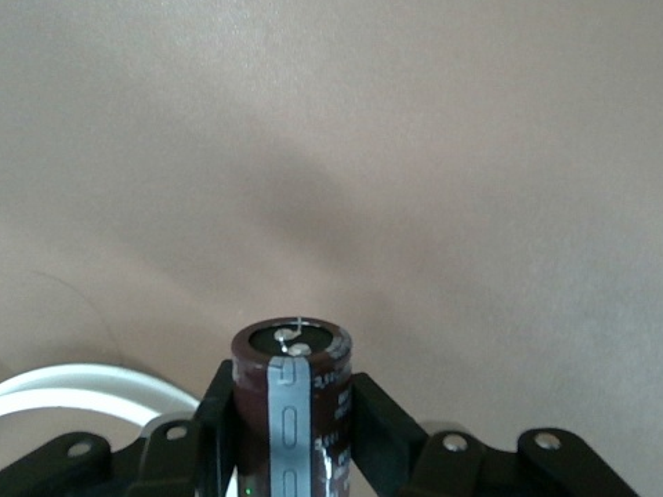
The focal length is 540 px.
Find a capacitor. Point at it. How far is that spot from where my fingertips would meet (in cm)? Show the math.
Where the fingertips would meet: pixel (298, 409), depth ≈ 16.4 cm
Capacitor: pixel (292, 367), depth ≈ 12.3 cm
Forward = object depth - fingertip depth = 12.3 - 16.4 = -4.1 cm
Right of the fingertips ≈ 0.1 cm
Down from the fingertips ≈ -2.5 cm
Distance = √(forward² + right² + down²) = √((-4.1)² + 0.1² + (-2.5)²) = 4.8 cm
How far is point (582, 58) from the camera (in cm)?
20.1
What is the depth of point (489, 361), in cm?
22.1
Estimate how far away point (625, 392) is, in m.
0.220
